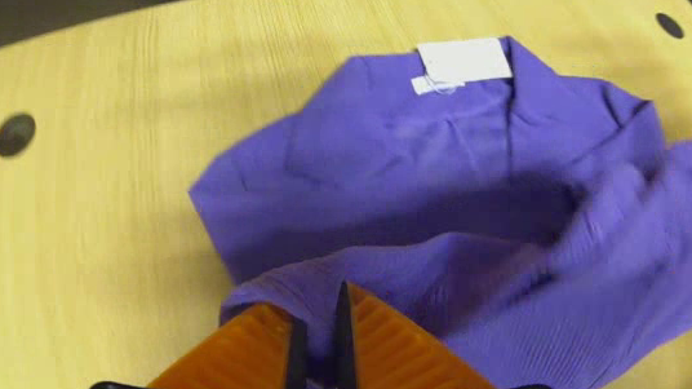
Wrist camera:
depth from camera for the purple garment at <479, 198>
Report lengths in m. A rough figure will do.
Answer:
It's about 0.31 m away.
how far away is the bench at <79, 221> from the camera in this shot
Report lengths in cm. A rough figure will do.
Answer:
28 cm from the camera.
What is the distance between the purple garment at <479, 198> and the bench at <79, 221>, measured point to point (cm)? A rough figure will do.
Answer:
The distance is about 32 cm.
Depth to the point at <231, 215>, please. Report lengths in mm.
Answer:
It's 290 mm away.
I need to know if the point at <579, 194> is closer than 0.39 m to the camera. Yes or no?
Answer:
yes
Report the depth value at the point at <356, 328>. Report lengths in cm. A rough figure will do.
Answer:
12 cm from the camera.
